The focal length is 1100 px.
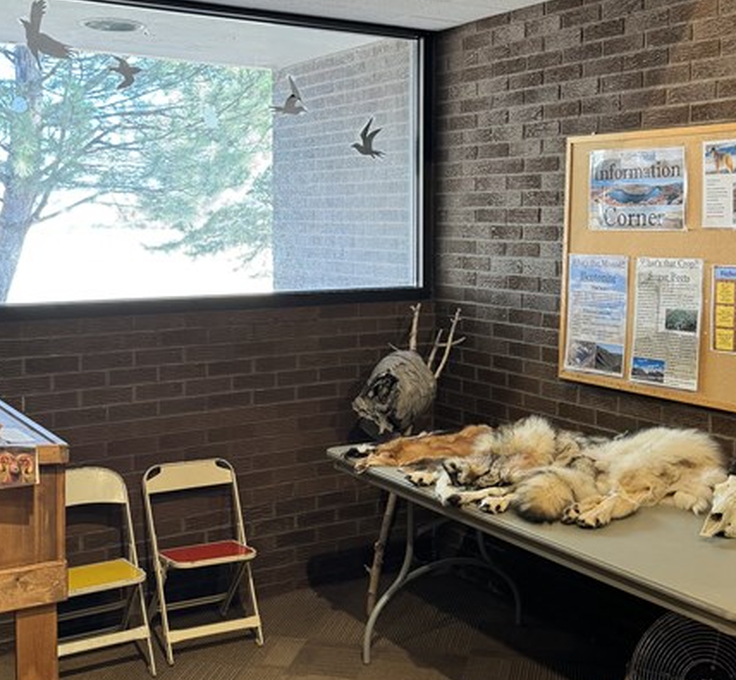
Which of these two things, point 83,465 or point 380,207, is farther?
point 380,207

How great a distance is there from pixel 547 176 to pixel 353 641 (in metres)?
2.16

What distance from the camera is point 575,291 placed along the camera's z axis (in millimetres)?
4609

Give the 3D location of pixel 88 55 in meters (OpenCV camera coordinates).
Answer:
(-1.15, -1.17, 4.55)

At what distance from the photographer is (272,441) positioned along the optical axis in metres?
5.10

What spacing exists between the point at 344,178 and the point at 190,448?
4.89 ft

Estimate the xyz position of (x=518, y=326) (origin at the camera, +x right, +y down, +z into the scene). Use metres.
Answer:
(0.69, -0.06, 5.02)

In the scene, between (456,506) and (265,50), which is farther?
(265,50)

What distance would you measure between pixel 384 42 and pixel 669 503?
2.74 m

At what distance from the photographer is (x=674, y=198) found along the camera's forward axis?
4.11 meters

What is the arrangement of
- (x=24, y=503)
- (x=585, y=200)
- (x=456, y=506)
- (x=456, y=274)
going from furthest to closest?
(x=456, y=274) > (x=585, y=200) > (x=456, y=506) > (x=24, y=503)

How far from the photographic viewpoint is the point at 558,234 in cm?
476

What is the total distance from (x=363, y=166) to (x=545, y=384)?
1.41 m

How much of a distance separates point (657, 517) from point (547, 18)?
7.55 ft

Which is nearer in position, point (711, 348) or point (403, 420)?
point (711, 348)

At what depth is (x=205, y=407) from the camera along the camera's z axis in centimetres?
489

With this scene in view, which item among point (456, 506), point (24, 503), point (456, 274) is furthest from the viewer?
point (456, 274)

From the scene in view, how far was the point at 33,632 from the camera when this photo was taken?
2.54 m

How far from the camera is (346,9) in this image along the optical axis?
16.1ft

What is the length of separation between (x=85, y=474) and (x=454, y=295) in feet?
6.56

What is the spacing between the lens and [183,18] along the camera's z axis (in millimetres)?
4723

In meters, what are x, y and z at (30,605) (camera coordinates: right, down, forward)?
(-0.78, 0.61, 2.50)

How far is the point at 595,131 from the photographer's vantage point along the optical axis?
4.53 metres
